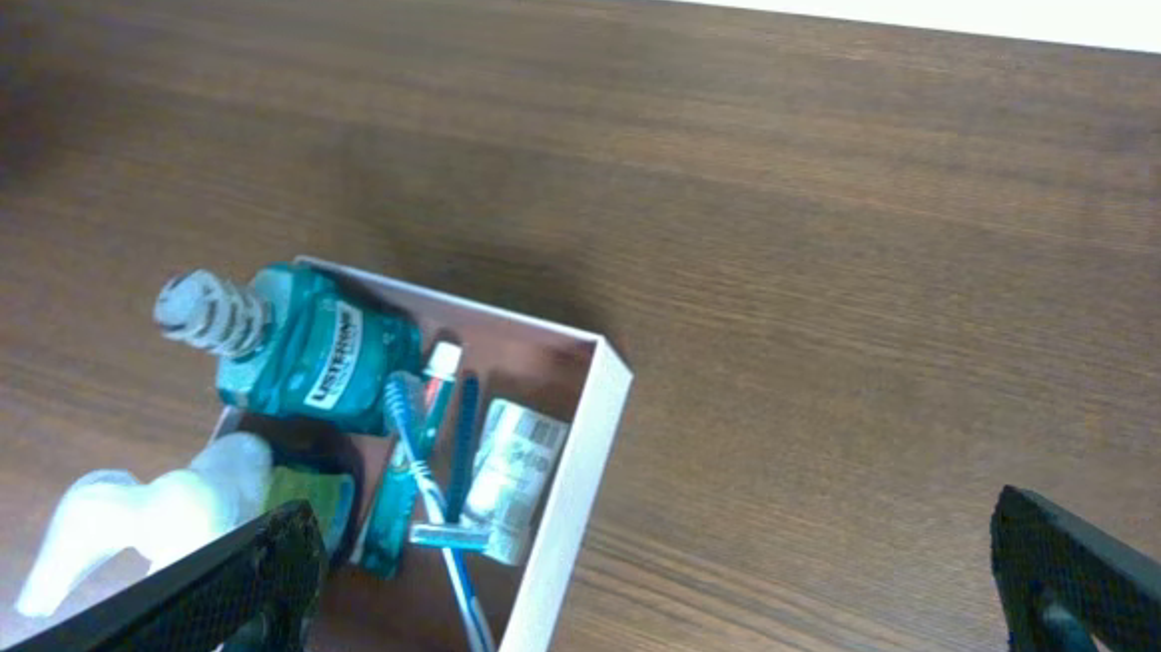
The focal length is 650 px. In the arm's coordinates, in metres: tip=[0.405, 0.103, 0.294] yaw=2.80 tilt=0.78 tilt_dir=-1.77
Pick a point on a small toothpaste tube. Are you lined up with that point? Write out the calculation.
Small toothpaste tube: pixel (525, 437)
Spot straight below the gripper: (708, 532)
Gap right in the image ≈ -0.104 m
Gap up in the image ≈ 0.051 m
Image right, in the arm's axes = (cos(yaw), sin(yaw)) = (cos(2.80), sin(2.80)) = (-0.942, 0.335)
Image up, in the arm's axes = (-sin(yaw), cos(yaw)) = (-0.335, -0.942)
Move = gap right × image right + gap up × image up = -0.104 × (-0.942, 0.335) + 0.051 × (-0.335, -0.942) = (0.081, -0.083) m
New position = tip + move = (0.405, 0.103) + (0.081, -0.083) = (0.486, 0.020) m
Length of the move = √(0.081² + (-0.083)²) = 0.116 m
Lined up (within 0.02 m)? 0.116 ≥ 0.02, so no
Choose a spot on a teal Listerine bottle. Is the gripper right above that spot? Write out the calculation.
Teal Listerine bottle: pixel (308, 347)
Spot straight below the gripper: (708, 532)
Gap right in the image ≈ -0.194 m
Gap up in the image ≈ 0.086 m
Image right, in the arm's axes = (cos(yaw), sin(yaw)) = (cos(2.80), sin(2.80)) = (-0.942, 0.335)
Image up, in the arm's axes = (-sin(yaw), cos(yaw)) = (-0.335, -0.942)
Move = gap right × image right + gap up × image up = -0.194 × (-0.942, 0.335) + 0.086 × (-0.335, -0.942) = (0.154, -0.146) m
New position = tip + move = (0.405, 0.103) + (0.154, -0.146) = (0.559, -0.043) m
Length of the move = √(0.154² + (-0.146)²) = 0.212 m
Lined up (within 0.02 m)? 0.212 ≥ 0.02, so no
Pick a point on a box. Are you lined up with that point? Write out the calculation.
Box: pixel (547, 363)
Spot straight below the gripper: (708, 532)
Gap right in the image ≈ -0.101 m
Gap up in the image ≈ 0.103 m
Image right, in the arm's axes = (cos(yaw), sin(yaw)) = (cos(2.80), sin(2.80)) = (-0.942, 0.335)
Image up, in the arm's axes = (-sin(yaw), cos(yaw)) = (-0.335, -0.942)
Move = gap right × image right + gap up × image up = -0.101 × (-0.942, 0.335) + 0.103 × (-0.335, -0.942) = (0.061, -0.131) m
New position = tip + move = (0.405, 0.103) + (0.061, -0.131) = (0.466, -0.028) m
Length of the move = √(0.061² + (-0.131)²) = 0.145 m
Lined up (within 0.02 m)? 0.145 ≥ 0.02, so no
